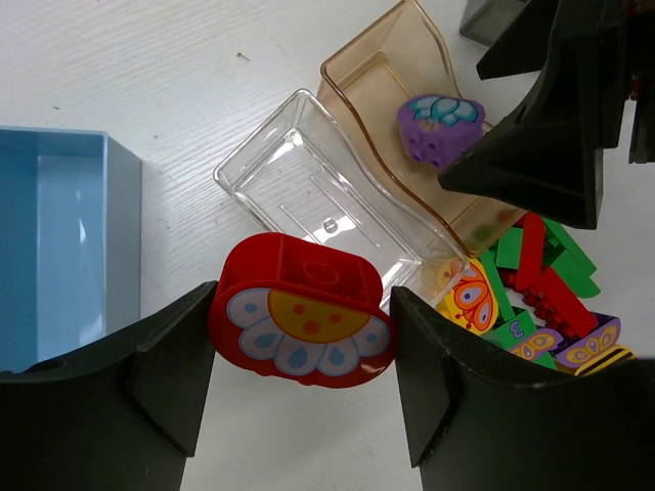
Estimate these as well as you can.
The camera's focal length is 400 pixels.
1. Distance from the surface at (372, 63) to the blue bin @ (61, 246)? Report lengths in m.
0.271 metres.
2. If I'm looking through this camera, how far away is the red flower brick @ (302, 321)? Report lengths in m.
0.126 metres.
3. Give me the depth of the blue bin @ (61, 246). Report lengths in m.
0.285 metres.
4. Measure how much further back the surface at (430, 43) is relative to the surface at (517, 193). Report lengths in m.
0.072 metres.
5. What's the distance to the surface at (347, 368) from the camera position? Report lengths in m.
0.137 metres.
